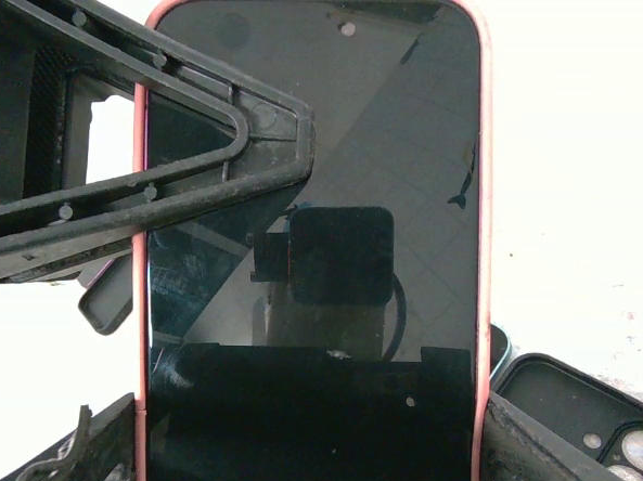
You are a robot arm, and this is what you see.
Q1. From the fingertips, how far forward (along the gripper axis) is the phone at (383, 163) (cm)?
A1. 1.6

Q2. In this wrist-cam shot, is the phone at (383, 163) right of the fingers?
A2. yes

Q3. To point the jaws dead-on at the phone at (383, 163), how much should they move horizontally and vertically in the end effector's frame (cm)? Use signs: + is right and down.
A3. 1.5, -5.3

